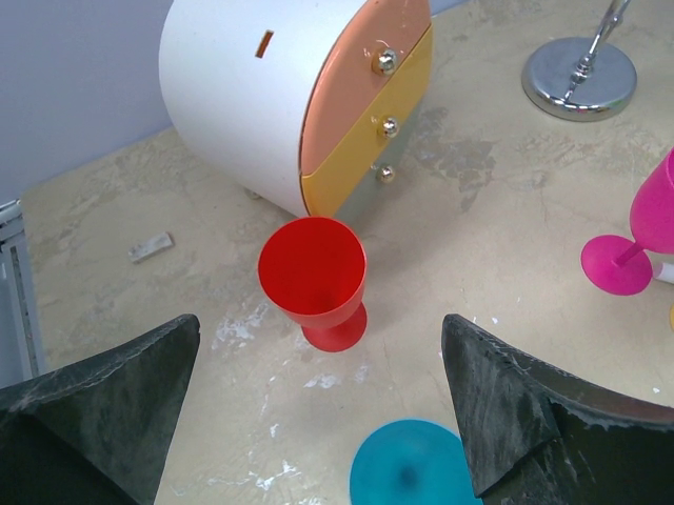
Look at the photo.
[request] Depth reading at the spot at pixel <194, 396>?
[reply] 17.5 inches
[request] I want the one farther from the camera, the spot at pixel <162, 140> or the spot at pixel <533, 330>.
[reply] the spot at pixel <162, 140>
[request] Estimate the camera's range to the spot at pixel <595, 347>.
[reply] 16.9 inches
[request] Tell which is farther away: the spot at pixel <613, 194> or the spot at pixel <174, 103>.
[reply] the spot at pixel <613, 194>
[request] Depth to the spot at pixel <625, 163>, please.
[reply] 20.4 inches
